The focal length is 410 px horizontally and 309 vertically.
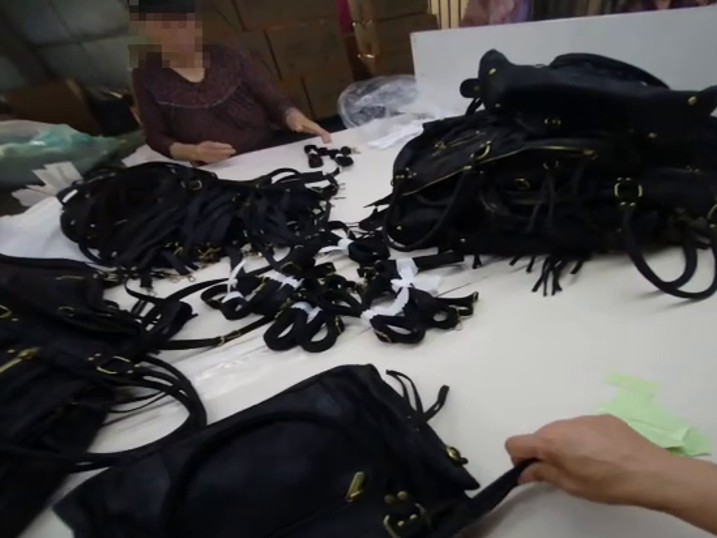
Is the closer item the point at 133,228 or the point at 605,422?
the point at 605,422

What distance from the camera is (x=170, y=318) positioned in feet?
2.11

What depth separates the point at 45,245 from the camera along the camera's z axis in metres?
0.98

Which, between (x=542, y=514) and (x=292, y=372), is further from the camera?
(x=292, y=372)

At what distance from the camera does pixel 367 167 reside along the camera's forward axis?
51.11 inches

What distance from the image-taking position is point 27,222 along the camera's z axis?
1.16 m

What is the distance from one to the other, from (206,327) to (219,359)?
0.09m

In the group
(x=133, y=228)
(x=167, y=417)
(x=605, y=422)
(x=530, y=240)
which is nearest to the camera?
(x=605, y=422)

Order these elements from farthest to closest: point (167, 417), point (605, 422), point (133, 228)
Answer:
point (133, 228) > point (167, 417) > point (605, 422)

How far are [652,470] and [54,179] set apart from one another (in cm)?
255.6

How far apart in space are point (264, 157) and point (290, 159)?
5.07 inches

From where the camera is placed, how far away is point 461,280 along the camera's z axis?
653 mm

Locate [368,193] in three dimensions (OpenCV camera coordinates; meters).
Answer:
(0.028, -0.240, 1.103)

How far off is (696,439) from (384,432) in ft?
0.98

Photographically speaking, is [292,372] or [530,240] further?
[530,240]

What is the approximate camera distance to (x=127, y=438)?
476 millimetres

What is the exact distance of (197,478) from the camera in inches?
12.76

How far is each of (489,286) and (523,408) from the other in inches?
10.94

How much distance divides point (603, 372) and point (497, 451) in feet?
0.61

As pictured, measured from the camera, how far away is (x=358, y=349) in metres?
0.55

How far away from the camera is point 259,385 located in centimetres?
52.7

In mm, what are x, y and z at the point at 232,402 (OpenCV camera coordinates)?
(-166, 232, 515)

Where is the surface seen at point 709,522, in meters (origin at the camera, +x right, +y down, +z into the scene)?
(0.218, 0.206, 0.204)
